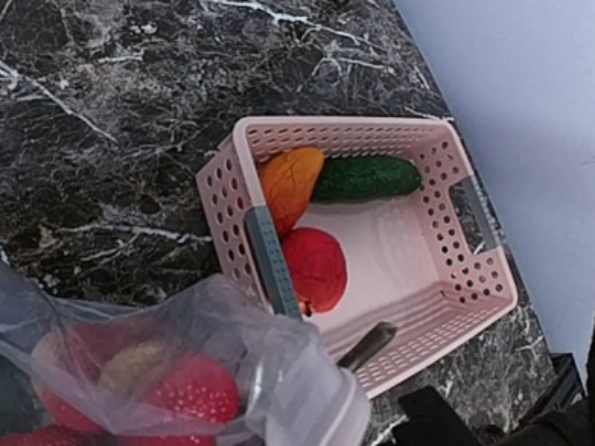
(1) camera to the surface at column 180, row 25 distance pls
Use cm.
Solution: 46.1 cm
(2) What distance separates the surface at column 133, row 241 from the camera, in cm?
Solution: 36.3 cm
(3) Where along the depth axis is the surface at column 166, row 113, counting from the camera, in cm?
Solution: 41.9 cm
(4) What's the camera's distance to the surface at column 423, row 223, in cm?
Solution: 57.3 cm
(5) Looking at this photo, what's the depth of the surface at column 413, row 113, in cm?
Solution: 66.4 cm
